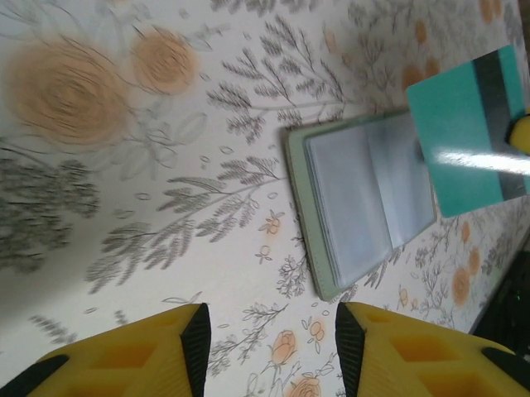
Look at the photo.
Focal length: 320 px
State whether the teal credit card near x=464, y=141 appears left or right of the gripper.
right
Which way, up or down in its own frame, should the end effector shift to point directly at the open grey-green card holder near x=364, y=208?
down
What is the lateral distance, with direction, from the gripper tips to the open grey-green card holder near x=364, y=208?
right: 62 millimetres
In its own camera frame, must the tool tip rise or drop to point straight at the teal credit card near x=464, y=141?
up
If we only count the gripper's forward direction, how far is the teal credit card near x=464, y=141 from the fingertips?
about 106 millimetres
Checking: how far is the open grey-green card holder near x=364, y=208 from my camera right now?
about 214 millimetres
